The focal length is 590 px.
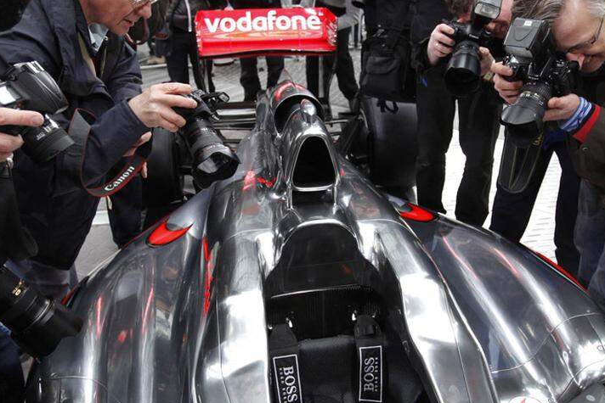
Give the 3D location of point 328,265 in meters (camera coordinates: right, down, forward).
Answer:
(0.09, 0.23, 2.10)

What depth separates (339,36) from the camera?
599cm

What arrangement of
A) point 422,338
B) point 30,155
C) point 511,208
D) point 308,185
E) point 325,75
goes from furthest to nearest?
point 325,75 → point 511,208 → point 308,185 → point 422,338 → point 30,155

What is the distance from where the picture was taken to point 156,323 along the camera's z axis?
6.98ft

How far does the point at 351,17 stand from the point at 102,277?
4539 mm

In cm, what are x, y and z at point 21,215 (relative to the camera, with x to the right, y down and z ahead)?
(-108, 5, 227)

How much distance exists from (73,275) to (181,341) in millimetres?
1315

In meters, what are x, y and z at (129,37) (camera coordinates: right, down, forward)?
(-0.85, -0.81, 2.93)

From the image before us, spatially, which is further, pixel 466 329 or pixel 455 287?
pixel 455 287

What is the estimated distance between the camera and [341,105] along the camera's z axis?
21.1 feet

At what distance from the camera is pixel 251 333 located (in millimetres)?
1709

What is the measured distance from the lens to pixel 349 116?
173 inches

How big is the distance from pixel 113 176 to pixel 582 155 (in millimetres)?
1817

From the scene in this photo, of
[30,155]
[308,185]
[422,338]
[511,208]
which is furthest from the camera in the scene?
[511,208]

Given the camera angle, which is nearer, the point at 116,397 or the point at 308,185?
the point at 116,397

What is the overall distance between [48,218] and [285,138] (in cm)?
98

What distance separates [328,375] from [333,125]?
2658mm

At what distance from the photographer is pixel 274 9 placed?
170 inches

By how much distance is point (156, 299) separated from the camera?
223 centimetres

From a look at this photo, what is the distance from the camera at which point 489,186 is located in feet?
11.6

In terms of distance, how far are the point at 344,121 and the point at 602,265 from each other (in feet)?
6.91

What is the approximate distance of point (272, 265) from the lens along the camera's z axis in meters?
2.01
